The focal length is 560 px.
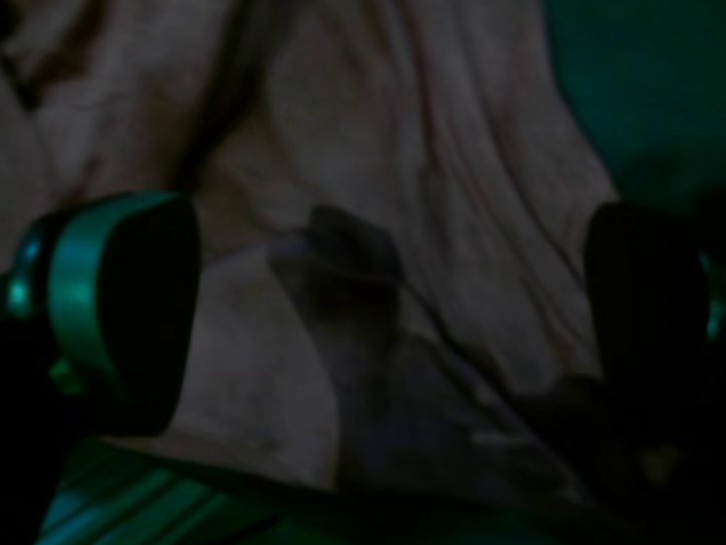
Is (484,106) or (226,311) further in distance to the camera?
(226,311)

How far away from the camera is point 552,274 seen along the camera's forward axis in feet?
0.401

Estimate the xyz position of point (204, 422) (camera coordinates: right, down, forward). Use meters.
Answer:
(-0.054, 0.051, 0.191)

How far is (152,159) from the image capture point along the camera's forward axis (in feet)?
0.564

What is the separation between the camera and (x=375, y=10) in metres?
0.126

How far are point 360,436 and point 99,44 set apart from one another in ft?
0.463

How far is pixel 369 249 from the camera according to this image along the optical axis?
0.481 feet

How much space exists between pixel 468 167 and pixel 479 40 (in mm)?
26

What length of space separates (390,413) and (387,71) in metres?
0.089

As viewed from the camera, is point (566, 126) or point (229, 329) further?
point (229, 329)

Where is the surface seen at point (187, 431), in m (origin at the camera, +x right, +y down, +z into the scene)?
(-0.060, 0.055, 0.195)

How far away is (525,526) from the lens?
14.7 centimetres

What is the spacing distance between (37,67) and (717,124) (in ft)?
0.658

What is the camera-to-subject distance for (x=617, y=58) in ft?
0.335

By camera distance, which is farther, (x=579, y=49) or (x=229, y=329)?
(x=229, y=329)

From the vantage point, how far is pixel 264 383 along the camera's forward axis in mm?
177

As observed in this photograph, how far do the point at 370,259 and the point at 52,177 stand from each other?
0.123 meters

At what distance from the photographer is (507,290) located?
0.424 feet

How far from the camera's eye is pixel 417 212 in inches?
5.38

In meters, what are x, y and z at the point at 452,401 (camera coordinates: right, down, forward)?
(0.023, 0.033, 0.142)
